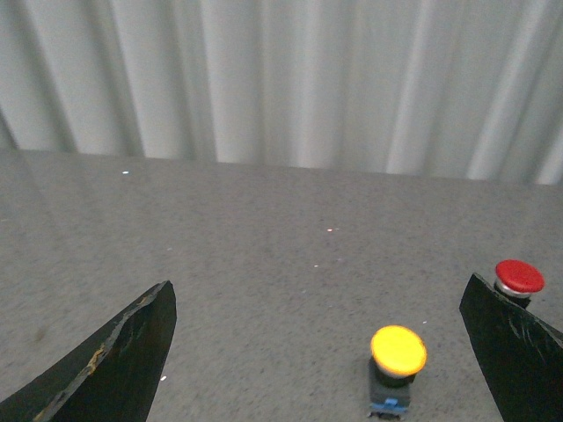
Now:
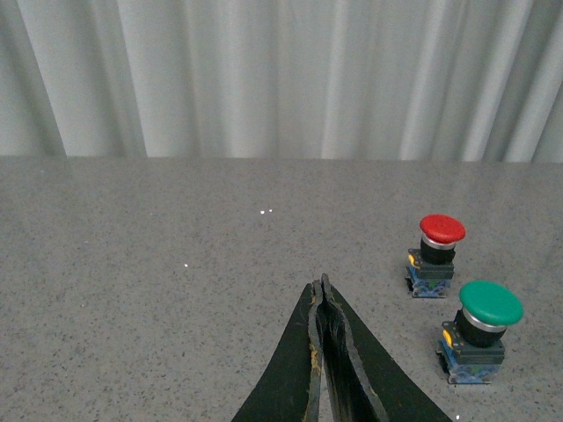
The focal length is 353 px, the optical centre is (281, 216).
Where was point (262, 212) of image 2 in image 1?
[329, 230]
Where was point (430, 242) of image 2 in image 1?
[504, 288]
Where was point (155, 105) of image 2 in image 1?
[229, 115]
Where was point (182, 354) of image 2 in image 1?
[261, 371]
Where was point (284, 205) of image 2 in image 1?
[350, 223]
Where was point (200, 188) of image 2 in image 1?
[268, 199]
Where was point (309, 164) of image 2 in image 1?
[373, 179]
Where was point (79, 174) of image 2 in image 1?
[158, 177]
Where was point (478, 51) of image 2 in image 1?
out of view
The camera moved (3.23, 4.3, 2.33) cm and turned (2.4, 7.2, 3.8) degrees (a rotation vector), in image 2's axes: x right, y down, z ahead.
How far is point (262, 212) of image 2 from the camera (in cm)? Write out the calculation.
Same point in image 1: (329, 230)
Lens distortion: small
Without the rotation = (329, 230) rotated by (-2.4, -7.2, -3.8) degrees = (286, 243)
Parallax in y = 243 - 212 = 31 px
Pixels from centre = 243 - 216 = 27 px
Depth = (focal length · move down - pixels from centre · move ahead) / parallax = (353 · 4.3 - 27 · 2.33) / 31 = (1517.9 - 62.91) / 31 = 1454.99 / 31 = 46.9 cm
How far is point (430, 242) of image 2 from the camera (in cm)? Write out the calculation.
Same point in image 1: (504, 288)
Lens distortion: small
Without the rotation = (504, 288) rotated by (-2.4, -7.2, -3.8) degrees = (452, 285)
Parallax in y = 285 - 242 = 43 px
Pixels from centre = 285 - 216 = 69 px
Depth = (focal length · move down - pixels from centre · move ahead) / parallax = (353 · 4.3 - 69 · 2.33) / 43 = (1517.9 - 160.77) / 43 = 1357.13 / 43 = 31.6 cm
